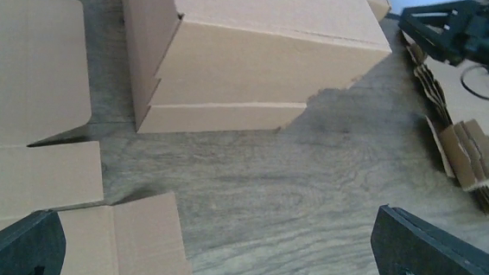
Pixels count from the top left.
Check: the sheets @ (5, 86) lies to the left of the end effector?
yes

Teleop check — nudging the hand 400mm forward, would it still be short of the sheets @ (5, 86)?
no

